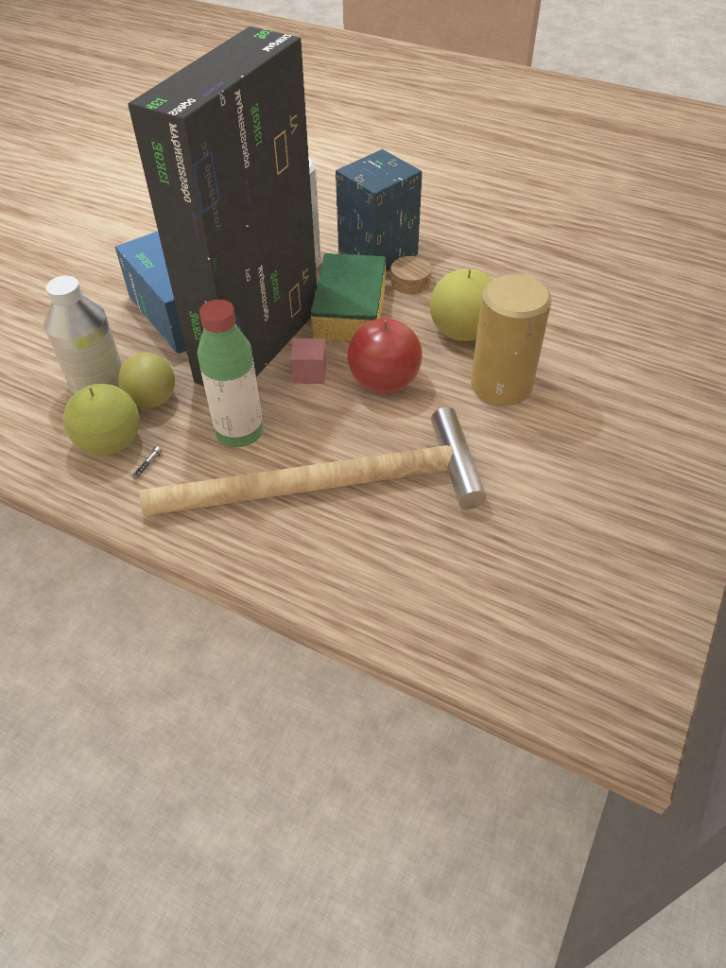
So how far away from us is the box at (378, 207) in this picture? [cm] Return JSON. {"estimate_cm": 89.6}
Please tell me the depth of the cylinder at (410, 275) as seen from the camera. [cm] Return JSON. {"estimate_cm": 93.6}
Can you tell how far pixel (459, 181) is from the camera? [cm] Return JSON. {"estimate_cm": 110.8}
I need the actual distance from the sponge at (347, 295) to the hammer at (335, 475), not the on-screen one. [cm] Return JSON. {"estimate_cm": 25.0}
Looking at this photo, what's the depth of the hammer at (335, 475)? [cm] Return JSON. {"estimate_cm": 73.6}
